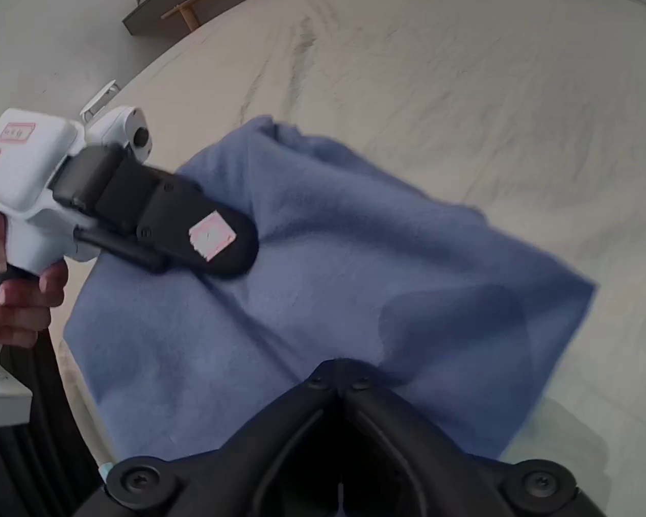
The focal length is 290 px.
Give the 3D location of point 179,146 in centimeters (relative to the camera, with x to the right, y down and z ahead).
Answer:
(-16.4, -12.3, 28.6)

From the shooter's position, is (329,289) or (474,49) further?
(474,49)

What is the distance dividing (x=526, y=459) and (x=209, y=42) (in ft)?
2.707

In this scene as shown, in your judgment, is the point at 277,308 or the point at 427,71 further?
the point at 427,71

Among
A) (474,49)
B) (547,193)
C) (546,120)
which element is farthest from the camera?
(474,49)

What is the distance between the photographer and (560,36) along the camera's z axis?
0.196 metres

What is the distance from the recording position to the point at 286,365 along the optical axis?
0.140 m

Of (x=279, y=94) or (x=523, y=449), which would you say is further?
(x=279, y=94)

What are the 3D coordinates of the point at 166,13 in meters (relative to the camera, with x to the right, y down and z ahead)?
(-0.719, -1.053, 0.842)

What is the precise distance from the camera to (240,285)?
0.165 metres

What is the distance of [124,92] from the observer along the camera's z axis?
2.008 ft

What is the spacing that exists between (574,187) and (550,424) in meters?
0.136

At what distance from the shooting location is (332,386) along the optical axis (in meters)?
0.088

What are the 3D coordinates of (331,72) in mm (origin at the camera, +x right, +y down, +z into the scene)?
(6, -192, 259)

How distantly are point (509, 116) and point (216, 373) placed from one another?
25.9 cm

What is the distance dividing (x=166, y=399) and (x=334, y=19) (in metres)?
0.510

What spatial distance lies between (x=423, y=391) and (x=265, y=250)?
0.113m

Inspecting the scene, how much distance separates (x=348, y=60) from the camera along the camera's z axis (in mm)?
264

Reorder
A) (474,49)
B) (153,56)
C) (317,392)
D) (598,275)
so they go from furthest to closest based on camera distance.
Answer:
1. (153,56)
2. (474,49)
3. (598,275)
4. (317,392)

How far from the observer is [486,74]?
7.65 inches

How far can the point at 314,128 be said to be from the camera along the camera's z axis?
221 mm

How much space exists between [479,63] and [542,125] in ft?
0.337

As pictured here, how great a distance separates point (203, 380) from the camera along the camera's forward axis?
5.78 inches
